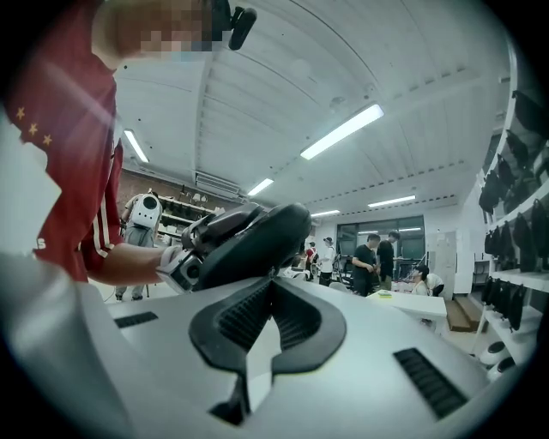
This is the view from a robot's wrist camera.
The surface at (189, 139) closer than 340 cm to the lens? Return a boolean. true
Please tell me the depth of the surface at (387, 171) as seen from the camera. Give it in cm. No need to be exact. 208 cm
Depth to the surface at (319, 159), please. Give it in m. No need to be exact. 2.34 m
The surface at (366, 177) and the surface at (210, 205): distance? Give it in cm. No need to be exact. 460 cm
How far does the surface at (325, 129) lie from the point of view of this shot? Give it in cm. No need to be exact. 165 cm
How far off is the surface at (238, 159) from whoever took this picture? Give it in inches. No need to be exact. 109 in
